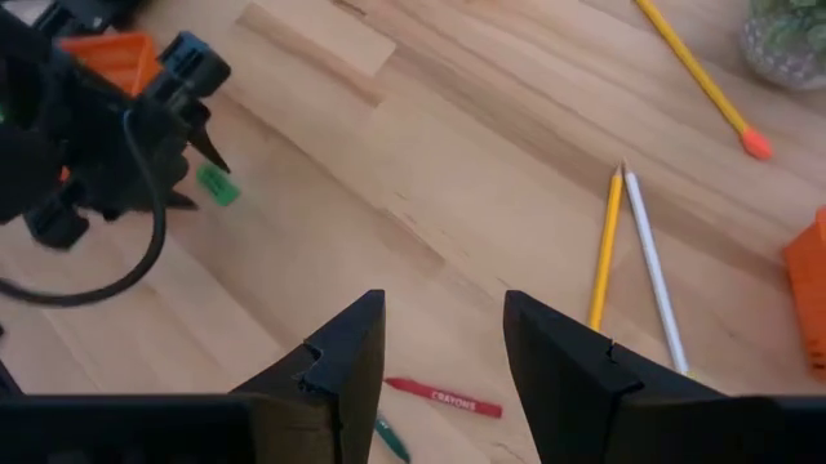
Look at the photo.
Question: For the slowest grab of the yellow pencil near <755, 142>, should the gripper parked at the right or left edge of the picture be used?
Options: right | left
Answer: left

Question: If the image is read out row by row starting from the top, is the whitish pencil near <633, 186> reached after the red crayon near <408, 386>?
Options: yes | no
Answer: no

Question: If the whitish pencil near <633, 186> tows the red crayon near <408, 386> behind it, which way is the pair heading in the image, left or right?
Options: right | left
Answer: right

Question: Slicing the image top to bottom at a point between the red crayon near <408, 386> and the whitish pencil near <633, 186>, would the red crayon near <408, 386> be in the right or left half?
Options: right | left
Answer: left

